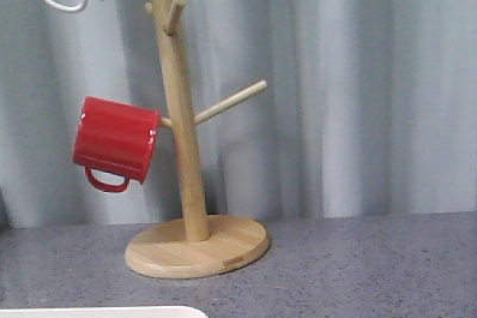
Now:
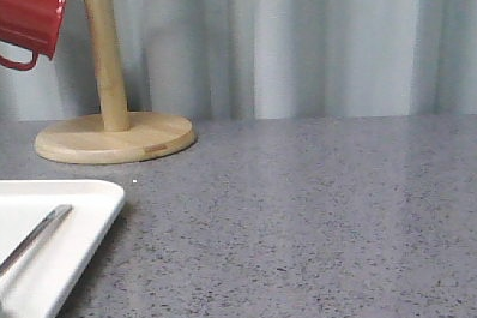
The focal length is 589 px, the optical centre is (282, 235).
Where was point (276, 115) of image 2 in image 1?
[343, 213]
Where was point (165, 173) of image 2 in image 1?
[243, 288]
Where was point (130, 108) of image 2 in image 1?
[208, 213]
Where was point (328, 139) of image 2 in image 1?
[396, 242]
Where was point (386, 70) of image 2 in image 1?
[451, 168]
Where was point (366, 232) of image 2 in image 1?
out of view
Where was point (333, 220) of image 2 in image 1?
out of view
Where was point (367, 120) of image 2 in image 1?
[433, 216]
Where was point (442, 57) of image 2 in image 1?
out of view
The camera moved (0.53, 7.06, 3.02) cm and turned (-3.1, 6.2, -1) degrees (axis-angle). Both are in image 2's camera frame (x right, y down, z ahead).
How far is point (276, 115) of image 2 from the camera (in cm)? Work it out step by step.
Same point in image 1: (343, 213)
Lens distortion: small
Corrected for the turn = (343, 213) rotated by (3.1, -6.2, 1) degrees = (280, 182)
Shift in y = 182 - 115 = 67 px
Pixels from centre = 182 - 235 = -53 px
Depth = (focal length · move down - pixels from centre · move ahead) / shift = (589 · 7.06 - (-53) · 3.02) / 67 = (4158.34 - (-160.06)) / 67 = 4318.4 / 67 = 64.5 cm
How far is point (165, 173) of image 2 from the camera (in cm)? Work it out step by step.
Same point in image 1: (243, 288)
Lens distortion: small
Corrected for the turn = (243, 288) rotated by (3.1, -6.2, 1) degrees = (178, 255)
Shift in y = 255 - 173 = 82 px
Pixels from centre = 255 - 235 = 20 px
Depth = (focal length · move down - pixels from centre · move ahead) / shift = (589 · 7.06 - 20 · 3.02) / 82 = (4158.34 - 60.4) / 82 = 4097.94 / 82 = 50.0 cm
